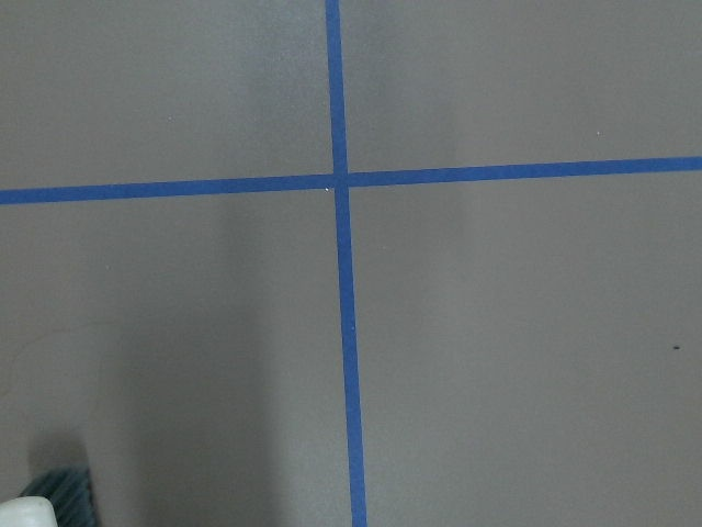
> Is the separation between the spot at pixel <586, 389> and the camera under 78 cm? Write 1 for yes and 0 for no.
1
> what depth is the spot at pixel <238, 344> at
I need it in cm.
34.4 cm.
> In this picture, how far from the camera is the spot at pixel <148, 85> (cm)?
35.0 cm.
